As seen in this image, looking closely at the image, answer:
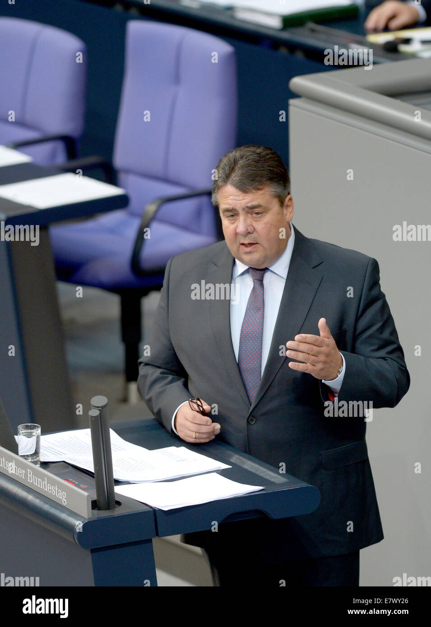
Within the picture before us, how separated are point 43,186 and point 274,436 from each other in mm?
3672

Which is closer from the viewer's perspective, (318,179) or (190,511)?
(190,511)

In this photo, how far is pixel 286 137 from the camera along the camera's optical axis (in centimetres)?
999

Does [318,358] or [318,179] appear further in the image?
[318,179]

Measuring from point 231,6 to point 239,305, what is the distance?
20.9ft

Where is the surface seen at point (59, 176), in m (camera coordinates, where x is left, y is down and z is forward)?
(0.60, -0.53, 8.33)

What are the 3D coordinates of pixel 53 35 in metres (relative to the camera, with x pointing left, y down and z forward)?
(0.73, -1.26, 9.76)

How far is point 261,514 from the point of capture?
4.05m

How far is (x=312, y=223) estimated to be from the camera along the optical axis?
17.4 feet

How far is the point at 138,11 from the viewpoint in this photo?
37.9 ft

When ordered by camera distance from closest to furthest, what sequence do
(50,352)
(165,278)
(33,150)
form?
(165,278)
(50,352)
(33,150)

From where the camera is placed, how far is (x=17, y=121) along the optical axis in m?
10.5

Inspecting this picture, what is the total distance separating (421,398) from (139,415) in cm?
448

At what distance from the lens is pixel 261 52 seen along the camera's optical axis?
1005 cm

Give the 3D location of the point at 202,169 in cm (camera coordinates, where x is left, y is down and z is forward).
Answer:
(5, -58, 876)

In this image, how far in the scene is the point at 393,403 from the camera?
4465 mm

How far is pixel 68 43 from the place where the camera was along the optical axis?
959cm

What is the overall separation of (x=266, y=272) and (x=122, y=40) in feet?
23.5

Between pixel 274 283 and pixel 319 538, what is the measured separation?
0.55m

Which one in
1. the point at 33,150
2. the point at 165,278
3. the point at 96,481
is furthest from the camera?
the point at 33,150

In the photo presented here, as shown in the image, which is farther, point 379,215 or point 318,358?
point 379,215

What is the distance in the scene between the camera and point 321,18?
406 inches

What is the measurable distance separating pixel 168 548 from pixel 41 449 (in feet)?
6.33
